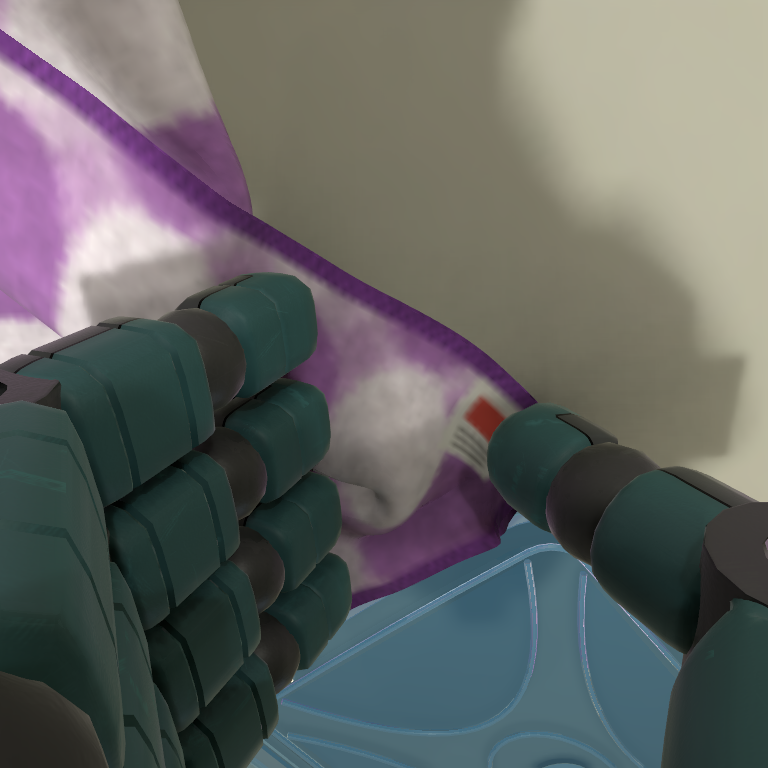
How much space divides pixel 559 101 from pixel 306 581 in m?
0.139

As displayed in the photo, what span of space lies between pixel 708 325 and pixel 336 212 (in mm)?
104

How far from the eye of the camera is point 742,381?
0.583ft

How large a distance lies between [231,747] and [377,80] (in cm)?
15.6

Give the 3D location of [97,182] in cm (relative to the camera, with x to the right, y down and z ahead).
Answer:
(-6.3, -4.4, 13.8)

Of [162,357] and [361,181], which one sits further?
[361,181]

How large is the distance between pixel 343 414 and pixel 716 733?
0.369 ft

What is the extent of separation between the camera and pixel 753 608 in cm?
9.8

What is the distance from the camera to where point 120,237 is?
0.465 ft

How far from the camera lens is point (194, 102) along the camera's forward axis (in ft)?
0.443

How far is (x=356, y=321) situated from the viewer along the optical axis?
168mm

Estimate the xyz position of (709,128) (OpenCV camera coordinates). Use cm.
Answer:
(7.7, -6.0, 14.9)

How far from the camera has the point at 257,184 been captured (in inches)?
6.17

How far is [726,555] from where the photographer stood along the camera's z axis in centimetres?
10.8

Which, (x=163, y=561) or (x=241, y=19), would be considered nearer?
(x=163, y=561)

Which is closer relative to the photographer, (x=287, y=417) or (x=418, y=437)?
(x=287, y=417)

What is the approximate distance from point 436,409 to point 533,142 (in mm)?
73

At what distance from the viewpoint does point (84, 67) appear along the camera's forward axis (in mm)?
137

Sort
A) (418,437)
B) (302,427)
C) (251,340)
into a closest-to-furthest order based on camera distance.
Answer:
1. (251,340)
2. (302,427)
3. (418,437)

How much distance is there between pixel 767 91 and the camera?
14.6cm

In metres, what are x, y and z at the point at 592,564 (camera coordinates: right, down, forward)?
(0.044, 0.038, 0.134)

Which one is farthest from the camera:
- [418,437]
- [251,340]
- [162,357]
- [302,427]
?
[418,437]

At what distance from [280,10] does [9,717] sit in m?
0.142
